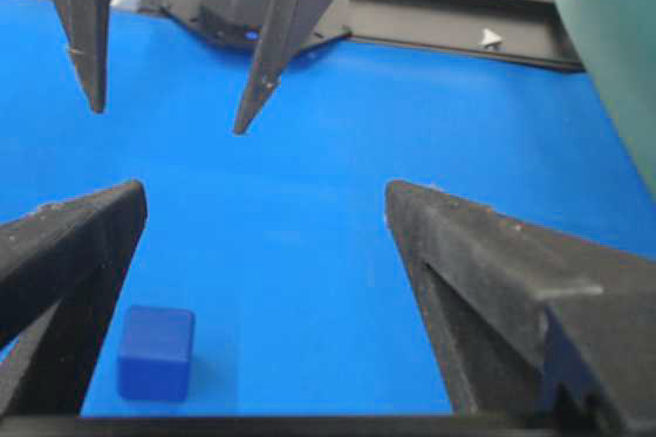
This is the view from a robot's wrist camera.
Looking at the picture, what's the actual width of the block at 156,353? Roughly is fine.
4 cm.
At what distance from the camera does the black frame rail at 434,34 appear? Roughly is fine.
82 cm.
